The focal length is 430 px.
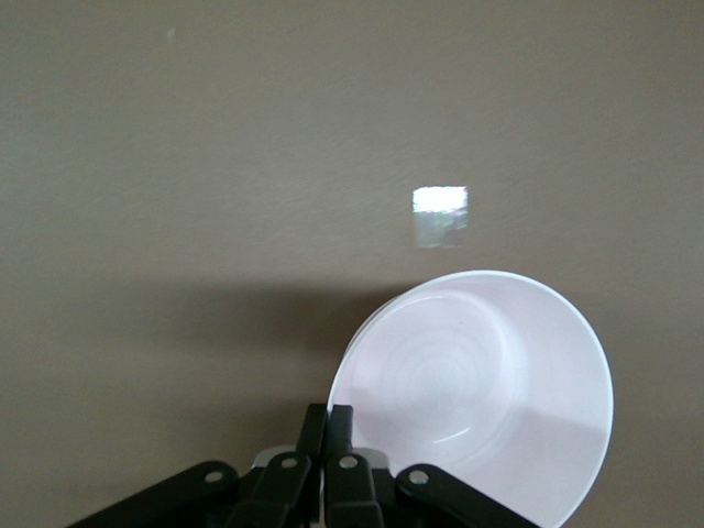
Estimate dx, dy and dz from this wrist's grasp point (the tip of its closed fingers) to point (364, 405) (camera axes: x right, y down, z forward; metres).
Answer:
(0.015, 0.003, 0.040)

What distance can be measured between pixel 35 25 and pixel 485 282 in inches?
9.62

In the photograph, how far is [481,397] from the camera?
0.689 ft

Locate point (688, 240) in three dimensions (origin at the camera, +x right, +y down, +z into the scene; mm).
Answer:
(171, -15, 217)

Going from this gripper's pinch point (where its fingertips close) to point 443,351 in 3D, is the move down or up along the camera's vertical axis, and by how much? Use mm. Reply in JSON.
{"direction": "up", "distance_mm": 22}

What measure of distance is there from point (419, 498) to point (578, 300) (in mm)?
157

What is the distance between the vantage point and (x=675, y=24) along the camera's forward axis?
212 millimetres

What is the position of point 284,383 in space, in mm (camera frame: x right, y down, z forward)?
(-36, 58, 215)

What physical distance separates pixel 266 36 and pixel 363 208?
9.6cm

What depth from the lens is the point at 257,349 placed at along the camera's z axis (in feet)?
0.702

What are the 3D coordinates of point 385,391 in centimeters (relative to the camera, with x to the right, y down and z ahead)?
(1.5, 5.9, 20.7)

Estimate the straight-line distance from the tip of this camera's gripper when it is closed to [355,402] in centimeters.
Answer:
4.0

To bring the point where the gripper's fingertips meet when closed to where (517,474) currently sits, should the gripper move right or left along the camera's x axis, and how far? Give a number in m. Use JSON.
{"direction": "right", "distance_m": 0.082}

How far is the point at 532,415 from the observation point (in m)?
0.197

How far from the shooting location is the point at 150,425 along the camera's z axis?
0.214 m

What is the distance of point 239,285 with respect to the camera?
21.2 cm

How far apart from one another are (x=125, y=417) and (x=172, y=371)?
0.110 ft

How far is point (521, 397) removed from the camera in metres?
0.203

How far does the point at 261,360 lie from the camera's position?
214mm

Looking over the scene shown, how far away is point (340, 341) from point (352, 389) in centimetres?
2.5

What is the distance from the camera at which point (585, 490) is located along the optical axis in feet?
0.542

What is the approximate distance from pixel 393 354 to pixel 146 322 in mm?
124
